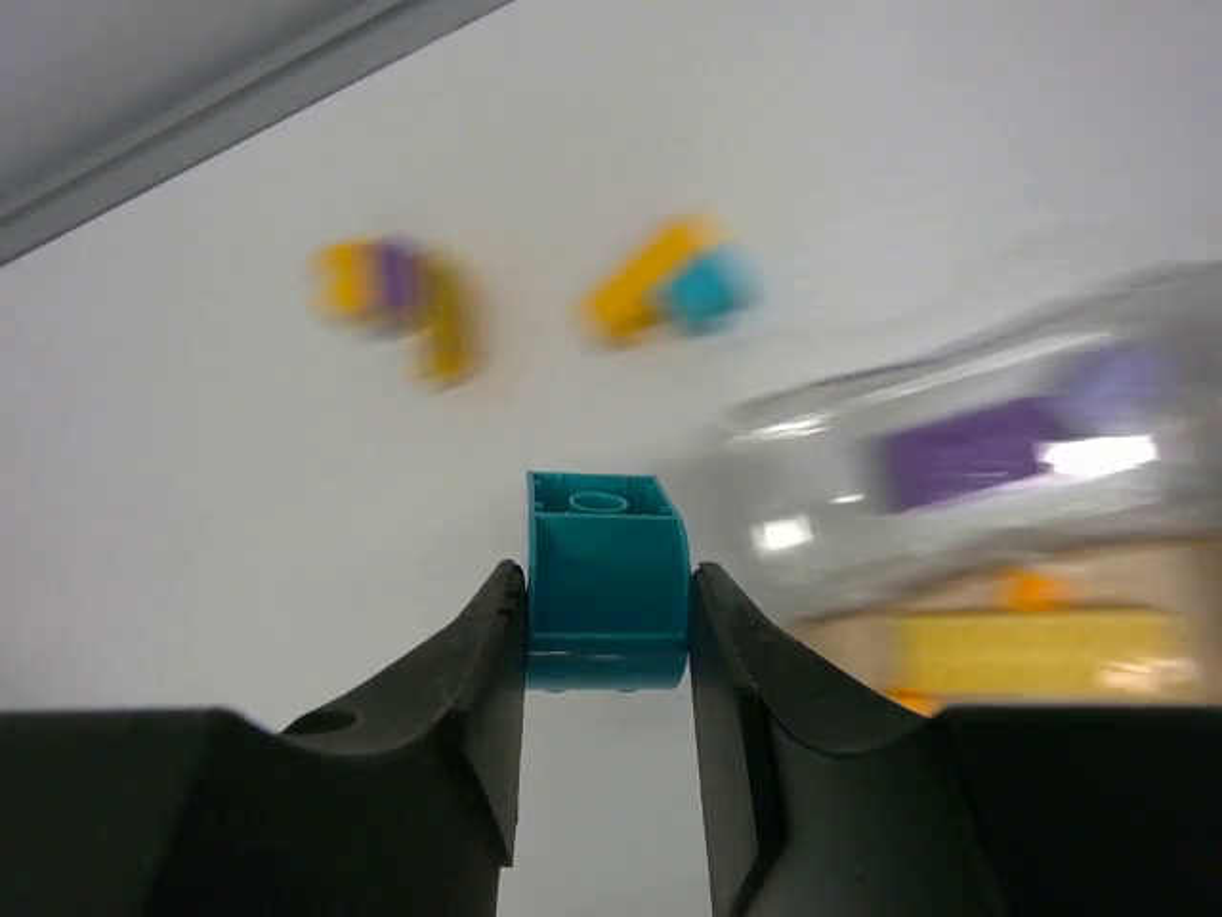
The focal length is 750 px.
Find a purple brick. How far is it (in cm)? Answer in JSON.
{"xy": [951, 457], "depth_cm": 31.4}
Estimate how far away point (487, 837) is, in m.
0.09
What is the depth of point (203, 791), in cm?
3.5
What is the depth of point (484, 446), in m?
0.37
